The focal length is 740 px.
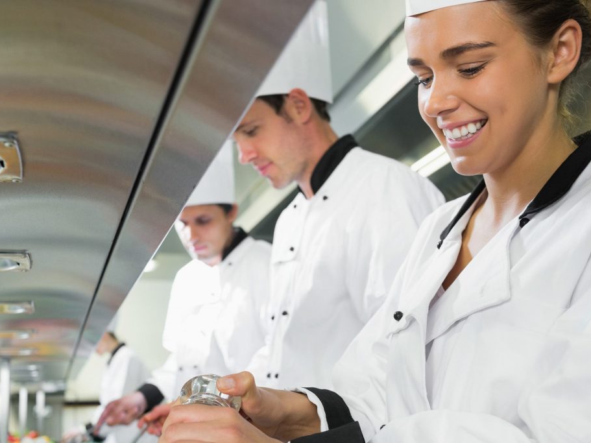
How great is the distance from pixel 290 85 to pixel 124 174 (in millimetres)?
1368

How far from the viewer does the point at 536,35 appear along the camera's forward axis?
3.42 feet

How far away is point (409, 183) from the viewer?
5.69 feet

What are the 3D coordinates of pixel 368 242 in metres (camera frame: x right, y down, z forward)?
(0.17, 0.05, 1.70)

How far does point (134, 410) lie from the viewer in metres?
3.10

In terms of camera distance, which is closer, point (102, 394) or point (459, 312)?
point (459, 312)

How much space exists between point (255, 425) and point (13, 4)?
77cm

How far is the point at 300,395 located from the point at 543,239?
1.37 feet

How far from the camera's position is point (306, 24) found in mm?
2261

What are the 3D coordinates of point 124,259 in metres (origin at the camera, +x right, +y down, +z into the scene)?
(-0.24, 0.05, 1.03)

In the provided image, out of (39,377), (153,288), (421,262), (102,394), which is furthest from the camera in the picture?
(153,288)

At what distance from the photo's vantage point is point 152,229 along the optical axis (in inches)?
33.9

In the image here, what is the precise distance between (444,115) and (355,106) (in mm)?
1746

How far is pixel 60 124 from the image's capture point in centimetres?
59

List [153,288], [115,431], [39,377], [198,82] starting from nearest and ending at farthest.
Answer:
[198,82] → [39,377] → [115,431] → [153,288]

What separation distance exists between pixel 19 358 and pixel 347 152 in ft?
4.09

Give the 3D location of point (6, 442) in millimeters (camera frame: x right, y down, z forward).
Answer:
(-1013, 774, 2555)

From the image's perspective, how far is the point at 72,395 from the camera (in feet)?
22.4

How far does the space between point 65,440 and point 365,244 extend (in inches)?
78.5

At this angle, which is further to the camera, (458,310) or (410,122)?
(410,122)

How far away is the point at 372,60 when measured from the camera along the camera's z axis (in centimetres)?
276

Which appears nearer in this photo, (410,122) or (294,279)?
(294,279)

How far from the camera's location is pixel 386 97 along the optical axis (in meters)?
2.45
